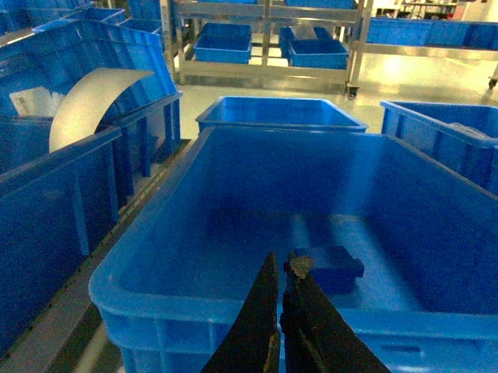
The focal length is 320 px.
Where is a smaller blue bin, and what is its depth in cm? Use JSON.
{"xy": [280, 113], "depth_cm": 96.8}
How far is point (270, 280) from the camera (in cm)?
8.5
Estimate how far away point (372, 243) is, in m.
0.513
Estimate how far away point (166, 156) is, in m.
0.841
